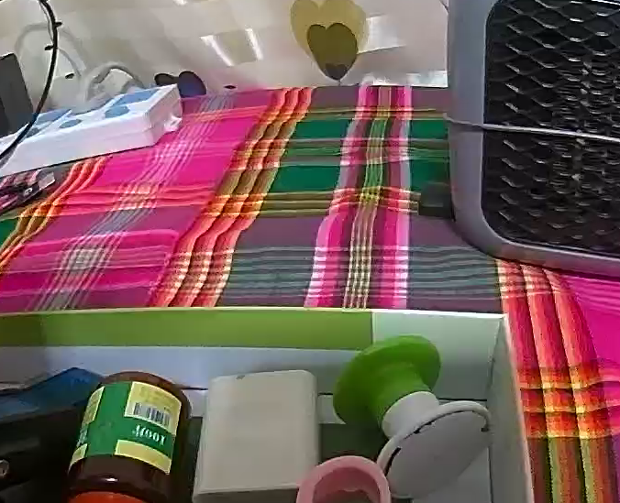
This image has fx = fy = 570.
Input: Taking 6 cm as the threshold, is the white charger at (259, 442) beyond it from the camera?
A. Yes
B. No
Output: A.
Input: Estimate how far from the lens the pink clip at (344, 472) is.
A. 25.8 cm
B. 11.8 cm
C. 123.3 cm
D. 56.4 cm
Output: B.
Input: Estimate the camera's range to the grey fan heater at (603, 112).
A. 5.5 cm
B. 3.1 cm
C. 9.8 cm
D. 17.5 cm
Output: D.
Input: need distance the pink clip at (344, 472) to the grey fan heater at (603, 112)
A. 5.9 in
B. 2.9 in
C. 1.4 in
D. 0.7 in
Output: A.
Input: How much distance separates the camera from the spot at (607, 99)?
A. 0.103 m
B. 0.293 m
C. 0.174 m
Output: C.
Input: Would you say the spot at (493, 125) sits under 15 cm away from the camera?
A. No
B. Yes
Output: A.
